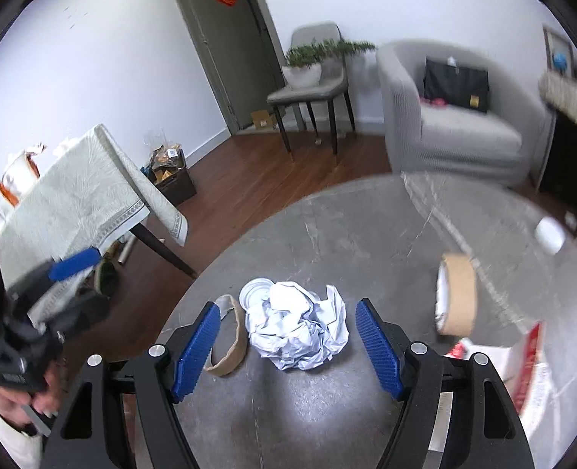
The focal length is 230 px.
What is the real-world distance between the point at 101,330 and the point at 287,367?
1312 mm

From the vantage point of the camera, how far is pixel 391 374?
66 mm

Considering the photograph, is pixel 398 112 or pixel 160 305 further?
pixel 160 305

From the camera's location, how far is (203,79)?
174.7 cm

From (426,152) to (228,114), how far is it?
198.1cm

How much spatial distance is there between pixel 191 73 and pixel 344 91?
1462mm

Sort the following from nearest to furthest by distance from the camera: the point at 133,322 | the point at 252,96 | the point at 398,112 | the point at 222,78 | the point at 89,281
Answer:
the point at 398,112
the point at 133,322
the point at 89,281
the point at 222,78
the point at 252,96

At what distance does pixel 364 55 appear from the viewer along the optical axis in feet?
3.509

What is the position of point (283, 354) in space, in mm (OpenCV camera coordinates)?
(-3, 70, 123)

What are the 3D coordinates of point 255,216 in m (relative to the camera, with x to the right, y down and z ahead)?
(-0.159, -0.087, 1.133)

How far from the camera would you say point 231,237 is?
107.2 centimetres

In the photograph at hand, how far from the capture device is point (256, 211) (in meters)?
1.161

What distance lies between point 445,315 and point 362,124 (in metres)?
1.615

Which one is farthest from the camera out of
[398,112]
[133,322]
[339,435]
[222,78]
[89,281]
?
[222,78]

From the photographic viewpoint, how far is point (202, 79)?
1740 millimetres

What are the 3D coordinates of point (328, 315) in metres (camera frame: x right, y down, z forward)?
(0.025, 0.050, 0.135)

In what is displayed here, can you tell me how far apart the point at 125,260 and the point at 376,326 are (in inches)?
61.64

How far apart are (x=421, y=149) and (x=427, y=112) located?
0.187 m

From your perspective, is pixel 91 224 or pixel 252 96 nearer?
pixel 91 224

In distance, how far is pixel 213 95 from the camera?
6.242 feet

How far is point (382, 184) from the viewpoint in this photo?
24.3 centimetres

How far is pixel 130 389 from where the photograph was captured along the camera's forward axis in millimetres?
54

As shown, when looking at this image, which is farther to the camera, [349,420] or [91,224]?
[91,224]
